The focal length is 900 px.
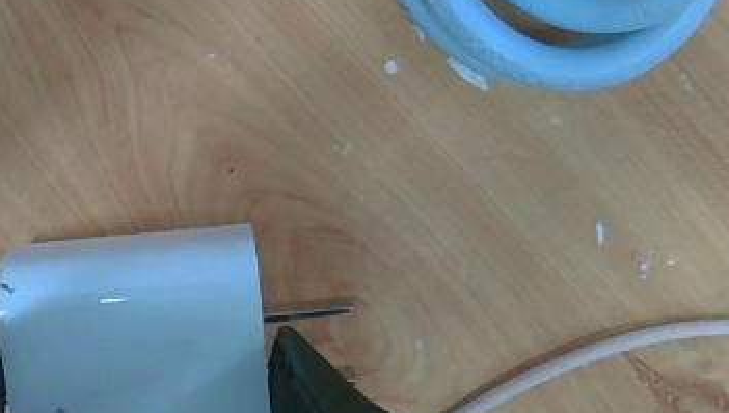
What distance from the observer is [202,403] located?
0.449 ft

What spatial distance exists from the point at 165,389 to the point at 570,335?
0.258ft

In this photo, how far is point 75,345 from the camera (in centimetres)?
13.2

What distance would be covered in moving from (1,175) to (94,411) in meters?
0.048

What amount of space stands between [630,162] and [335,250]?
2.12 inches

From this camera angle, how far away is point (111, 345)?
0.435ft

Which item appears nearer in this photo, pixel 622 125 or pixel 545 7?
pixel 545 7

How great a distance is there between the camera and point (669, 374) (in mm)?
181

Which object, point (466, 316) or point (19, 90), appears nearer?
point (19, 90)

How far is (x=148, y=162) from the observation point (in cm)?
15.6

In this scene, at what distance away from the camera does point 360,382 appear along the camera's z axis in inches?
6.72

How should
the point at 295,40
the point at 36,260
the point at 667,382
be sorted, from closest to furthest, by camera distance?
the point at 36,260 < the point at 295,40 < the point at 667,382

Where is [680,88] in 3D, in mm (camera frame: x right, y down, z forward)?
(53, -20, 170)

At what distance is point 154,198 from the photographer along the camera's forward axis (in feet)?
0.516

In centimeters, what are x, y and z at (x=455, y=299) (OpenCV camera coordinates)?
(1.6, 1.7, 17.1)

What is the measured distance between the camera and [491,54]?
148 millimetres

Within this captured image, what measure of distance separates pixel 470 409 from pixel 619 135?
2.21 inches
